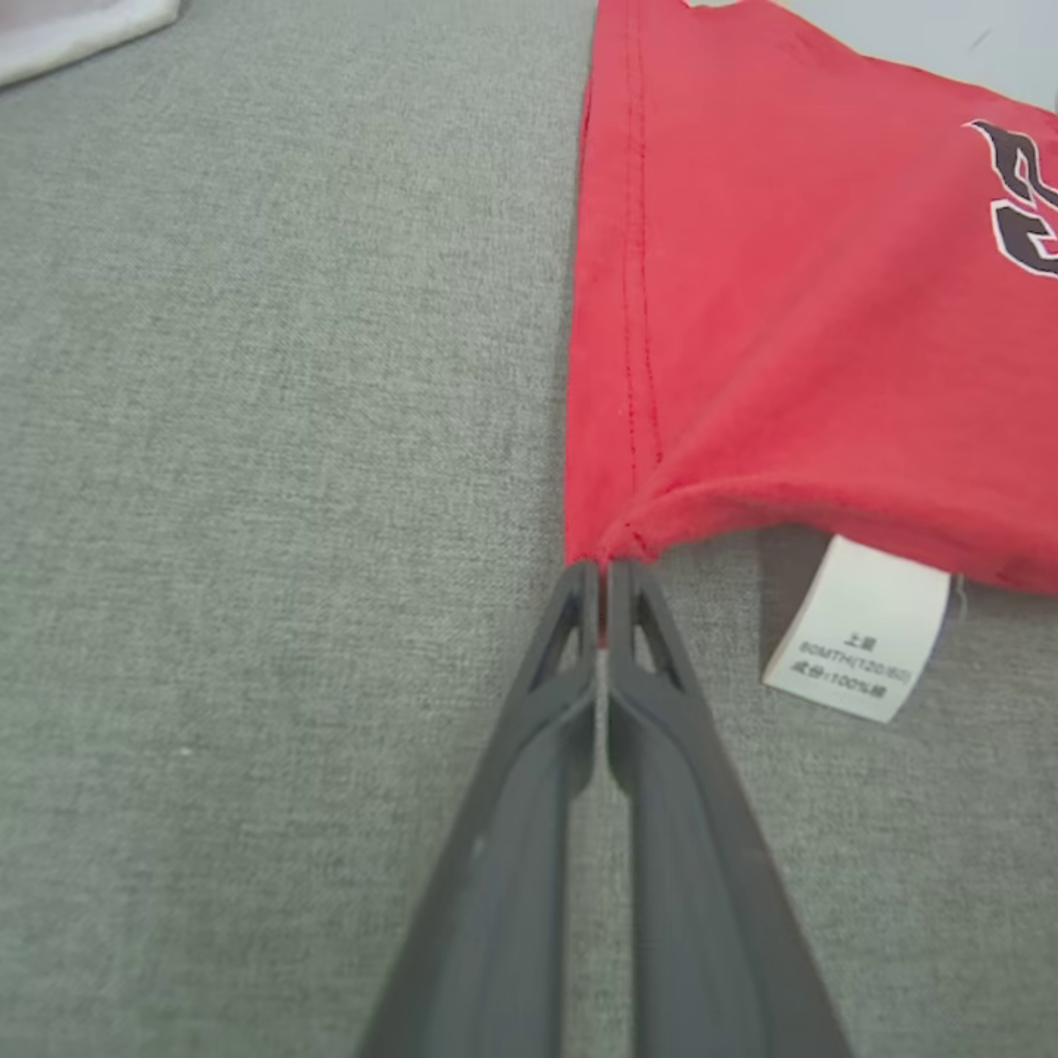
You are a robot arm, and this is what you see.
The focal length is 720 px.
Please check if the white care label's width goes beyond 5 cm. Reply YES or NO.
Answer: NO
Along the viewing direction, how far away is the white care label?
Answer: 12.2 cm
